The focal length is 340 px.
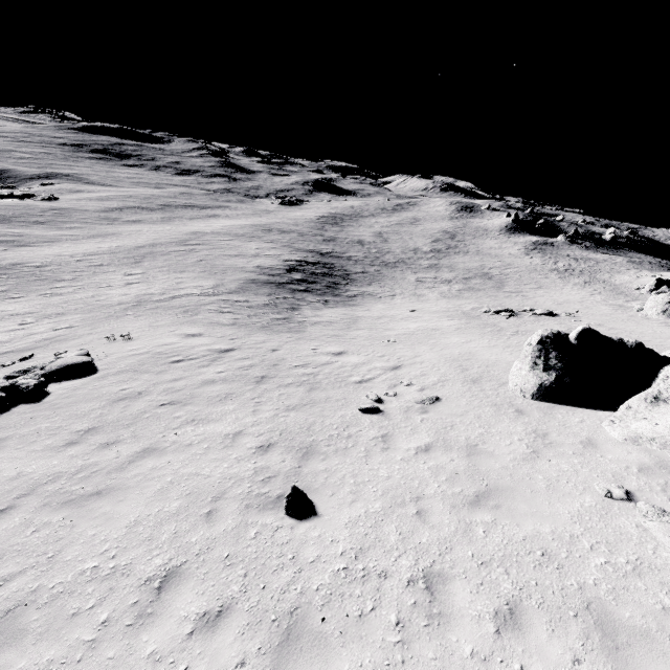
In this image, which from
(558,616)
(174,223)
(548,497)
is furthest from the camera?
(174,223)

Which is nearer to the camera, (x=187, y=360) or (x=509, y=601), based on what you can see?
(x=509, y=601)

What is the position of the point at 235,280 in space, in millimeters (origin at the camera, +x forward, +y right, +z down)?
(30688, -9158, -5035)

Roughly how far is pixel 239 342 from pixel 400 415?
32.6ft

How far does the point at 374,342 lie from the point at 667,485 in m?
13.6

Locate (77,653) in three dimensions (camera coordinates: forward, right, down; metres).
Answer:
(4.43, -3.40, 4.22)

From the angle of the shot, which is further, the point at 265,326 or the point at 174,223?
the point at 174,223

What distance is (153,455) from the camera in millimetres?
8461

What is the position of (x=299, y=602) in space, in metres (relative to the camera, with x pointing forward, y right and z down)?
(5.04, -0.53, 4.02)

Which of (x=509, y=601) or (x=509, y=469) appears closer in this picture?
(x=509, y=601)

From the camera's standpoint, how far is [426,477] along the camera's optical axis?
7.70 meters

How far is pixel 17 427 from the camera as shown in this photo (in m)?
9.62

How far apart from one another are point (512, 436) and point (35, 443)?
12.8m

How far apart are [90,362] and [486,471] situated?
14920mm

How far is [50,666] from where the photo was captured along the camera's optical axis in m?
4.30

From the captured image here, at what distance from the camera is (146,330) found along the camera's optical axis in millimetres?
18969

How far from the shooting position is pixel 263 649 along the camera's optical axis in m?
4.46

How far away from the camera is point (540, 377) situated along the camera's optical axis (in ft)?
36.6

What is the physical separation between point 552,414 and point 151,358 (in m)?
15.4

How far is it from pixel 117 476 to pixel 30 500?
154 centimetres

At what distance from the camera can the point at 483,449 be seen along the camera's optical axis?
868cm

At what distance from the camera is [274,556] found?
5.77 meters

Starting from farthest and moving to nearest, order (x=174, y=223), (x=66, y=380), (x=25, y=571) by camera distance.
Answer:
1. (x=174, y=223)
2. (x=66, y=380)
3. (x=25, y=571)
